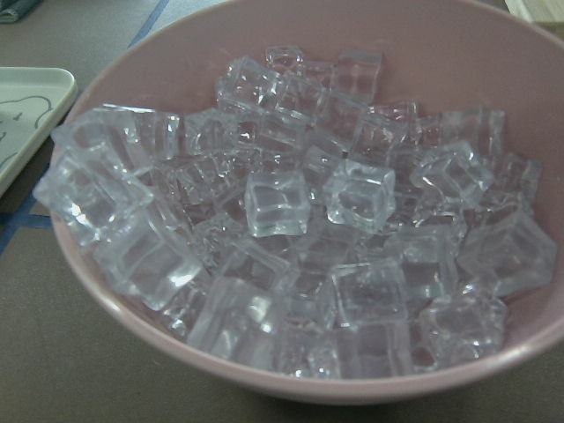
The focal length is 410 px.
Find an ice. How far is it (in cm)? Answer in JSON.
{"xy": [359, 189], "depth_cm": 17.3}
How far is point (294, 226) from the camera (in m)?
0.168
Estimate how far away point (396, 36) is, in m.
0.216
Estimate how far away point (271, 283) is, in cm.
14.9
